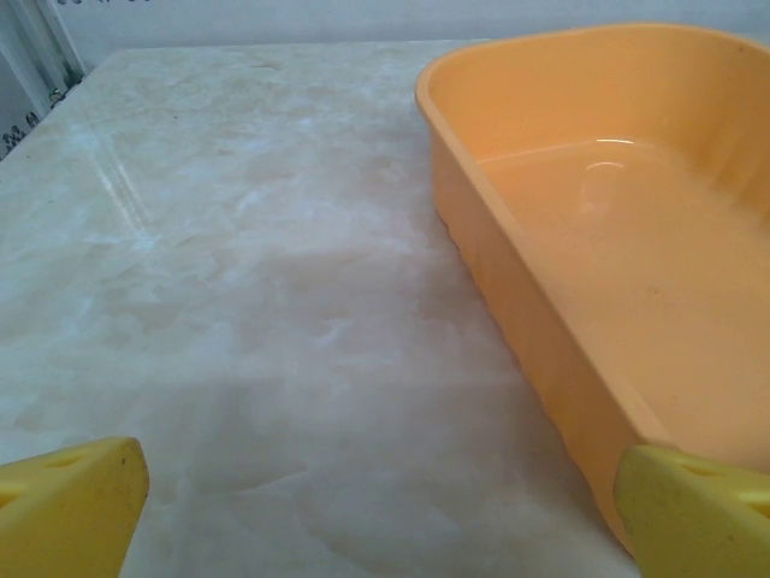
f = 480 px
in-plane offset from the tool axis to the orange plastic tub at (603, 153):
12.3 centimeters right / 2.7 centimeters up
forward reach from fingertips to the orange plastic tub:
20.0 centimeters
